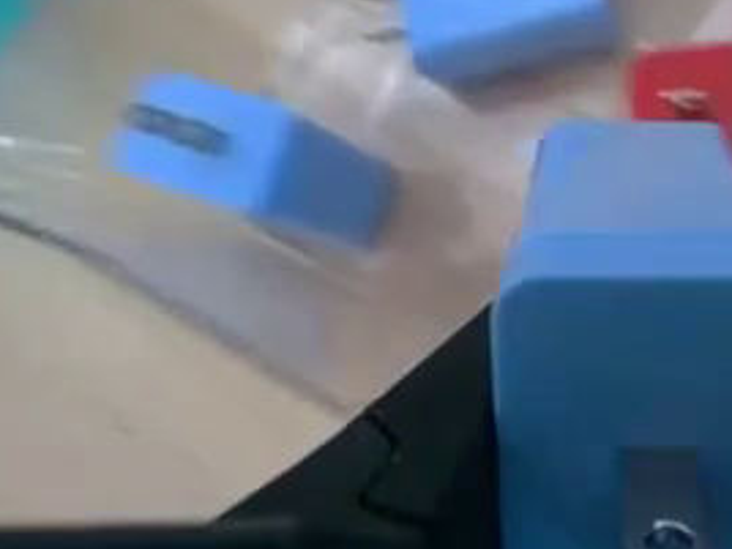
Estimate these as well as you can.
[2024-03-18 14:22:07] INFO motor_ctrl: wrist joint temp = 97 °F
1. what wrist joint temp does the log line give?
the log gives a wrist joint temp of 97 °F.
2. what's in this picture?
a blurry close-up of some blue blocks and a red object on a pale surface with clear plastic, with black and blue parts of what looks like a gripper in front.
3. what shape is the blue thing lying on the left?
a rectangular block
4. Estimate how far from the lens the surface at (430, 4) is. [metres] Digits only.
0.234
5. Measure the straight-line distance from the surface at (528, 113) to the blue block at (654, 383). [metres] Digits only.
0.191
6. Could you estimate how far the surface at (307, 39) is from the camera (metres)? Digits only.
0.289
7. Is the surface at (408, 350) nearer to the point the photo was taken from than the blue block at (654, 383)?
nope
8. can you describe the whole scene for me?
a few blue blocks and a red object sit on or near some clear, shiny plastic on a light tan surface. a big blue piece with rounded edges fills the lower right, next to some dark black parts. the shot is blurry, and there's a bit of teal in the top left corner.
